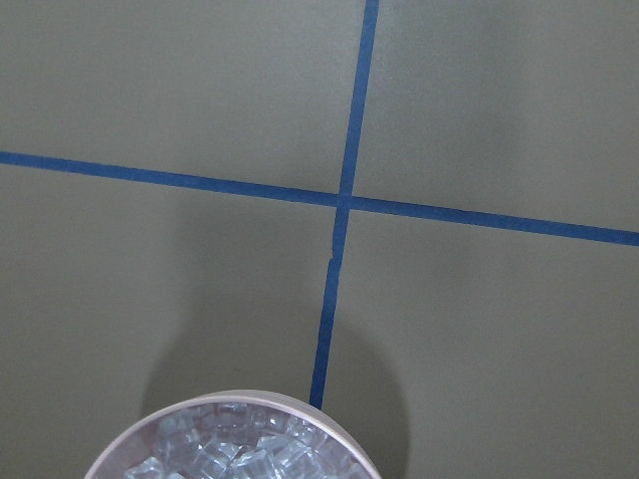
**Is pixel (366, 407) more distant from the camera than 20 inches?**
No.

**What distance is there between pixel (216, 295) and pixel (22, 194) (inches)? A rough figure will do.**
7 inches.

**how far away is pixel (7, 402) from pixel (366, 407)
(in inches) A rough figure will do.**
11 inches.

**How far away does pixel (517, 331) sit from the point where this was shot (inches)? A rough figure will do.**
13 inches.

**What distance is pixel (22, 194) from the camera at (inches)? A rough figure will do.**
15 inches.

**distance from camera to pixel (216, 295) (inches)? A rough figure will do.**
14 inches.

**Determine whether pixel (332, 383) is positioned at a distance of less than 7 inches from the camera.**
No.

